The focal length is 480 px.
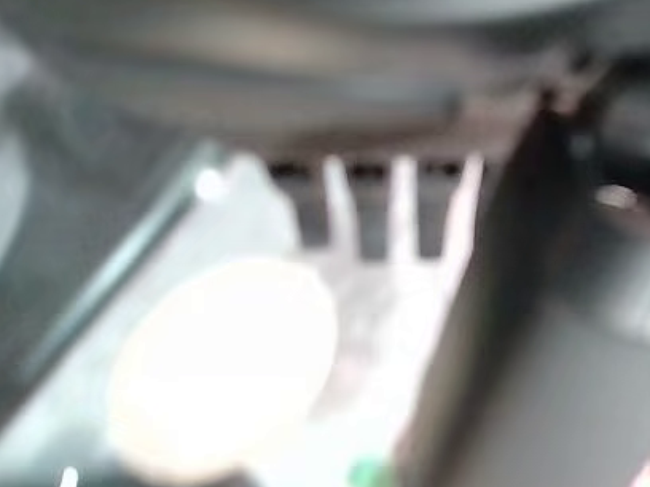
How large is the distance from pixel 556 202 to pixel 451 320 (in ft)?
0.10

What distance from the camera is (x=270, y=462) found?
0.51m

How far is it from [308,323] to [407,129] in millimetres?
403

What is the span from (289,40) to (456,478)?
0.07 meters

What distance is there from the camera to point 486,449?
0.07 meters

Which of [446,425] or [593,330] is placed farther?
[446,425]

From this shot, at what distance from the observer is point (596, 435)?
6.1 cm

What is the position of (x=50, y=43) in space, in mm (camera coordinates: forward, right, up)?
(62, -29, 21)

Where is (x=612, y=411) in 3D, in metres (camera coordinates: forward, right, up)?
(0.057, 0.038, -0.022)

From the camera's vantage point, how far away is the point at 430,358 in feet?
0.28

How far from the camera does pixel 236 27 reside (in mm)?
56

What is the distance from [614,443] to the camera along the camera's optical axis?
0.06 m

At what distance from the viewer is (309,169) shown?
0.377 feet

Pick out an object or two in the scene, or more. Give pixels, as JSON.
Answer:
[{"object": "plate", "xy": [215, 366]}]

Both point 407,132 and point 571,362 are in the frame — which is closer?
point 571,362

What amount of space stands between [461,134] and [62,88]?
0.29 m

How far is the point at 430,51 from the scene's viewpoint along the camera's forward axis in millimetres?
55
